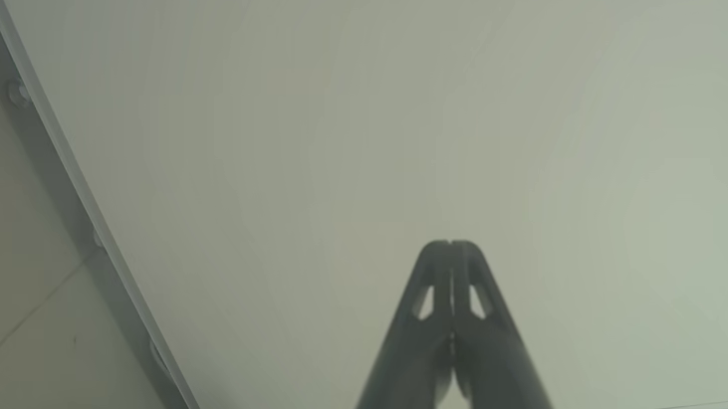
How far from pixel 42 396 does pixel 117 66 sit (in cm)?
45.5

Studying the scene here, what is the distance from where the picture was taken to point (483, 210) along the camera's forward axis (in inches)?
27.44

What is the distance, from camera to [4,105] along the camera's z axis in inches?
28.53

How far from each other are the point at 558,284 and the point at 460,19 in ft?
1.432

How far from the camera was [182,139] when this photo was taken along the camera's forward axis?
69.1cm

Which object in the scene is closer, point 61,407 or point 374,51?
point 374,51

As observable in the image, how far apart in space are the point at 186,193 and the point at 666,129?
0.672 meters

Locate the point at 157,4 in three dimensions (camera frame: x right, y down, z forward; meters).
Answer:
(-0.233, -0.230, 0.612)

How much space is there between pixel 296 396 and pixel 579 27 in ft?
2.554

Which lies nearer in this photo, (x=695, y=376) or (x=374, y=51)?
(x=374, y=51)

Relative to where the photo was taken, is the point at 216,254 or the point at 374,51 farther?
the point at 216,254

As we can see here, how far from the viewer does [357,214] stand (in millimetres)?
721

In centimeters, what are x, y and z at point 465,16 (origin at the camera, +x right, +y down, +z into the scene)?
(12.1, -22.5, 57.4)

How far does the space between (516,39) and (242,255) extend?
0.500 meters

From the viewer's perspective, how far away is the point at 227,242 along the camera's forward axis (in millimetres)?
765

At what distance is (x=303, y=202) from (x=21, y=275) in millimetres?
378

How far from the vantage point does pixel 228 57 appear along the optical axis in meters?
0.632

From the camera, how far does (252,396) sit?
0.933 meters

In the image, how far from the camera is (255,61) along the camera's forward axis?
0.630 metres

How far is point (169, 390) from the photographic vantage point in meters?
1.012

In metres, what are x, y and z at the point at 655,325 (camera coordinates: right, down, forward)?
(0.501, 0.211, 0.758)
